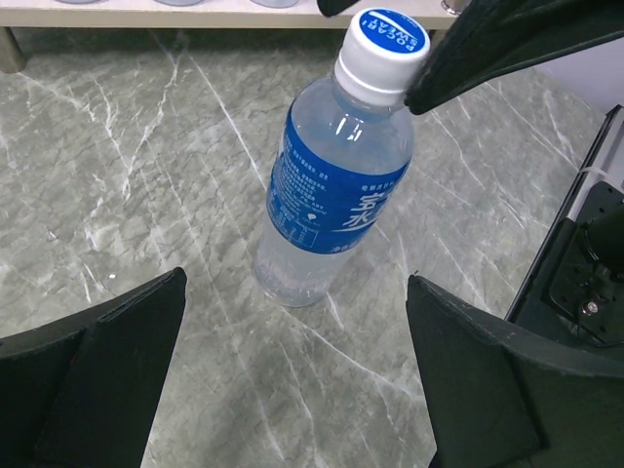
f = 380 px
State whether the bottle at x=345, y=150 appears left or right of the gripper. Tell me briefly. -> Right.
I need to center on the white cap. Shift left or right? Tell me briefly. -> Right.
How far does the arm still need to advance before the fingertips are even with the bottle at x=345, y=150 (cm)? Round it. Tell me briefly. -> Around 4 cm forward.
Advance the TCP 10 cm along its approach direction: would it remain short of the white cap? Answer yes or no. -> No.
